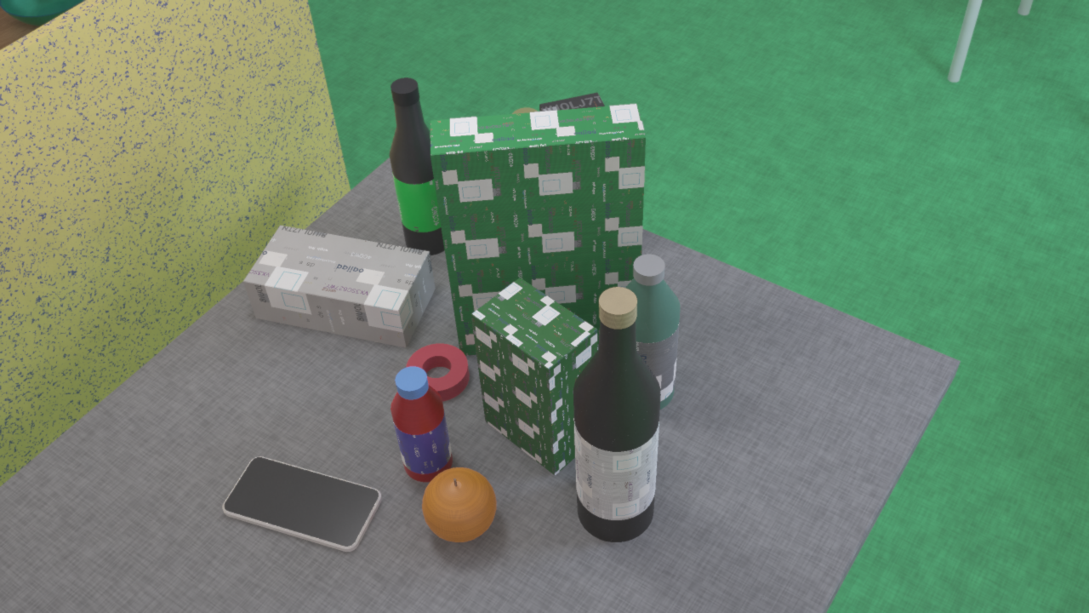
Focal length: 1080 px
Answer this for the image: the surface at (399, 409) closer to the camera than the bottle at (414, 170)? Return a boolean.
true
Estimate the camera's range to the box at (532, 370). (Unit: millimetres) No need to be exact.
roughly 1004 millimetres
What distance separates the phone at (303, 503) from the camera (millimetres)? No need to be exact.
roughly 1082 millimetres
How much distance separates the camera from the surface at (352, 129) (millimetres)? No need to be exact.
roughly 2606 millimetres
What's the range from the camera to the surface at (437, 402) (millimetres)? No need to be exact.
roughly 1044 millimetres
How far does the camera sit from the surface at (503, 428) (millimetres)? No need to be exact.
roughly 1129 millimetres
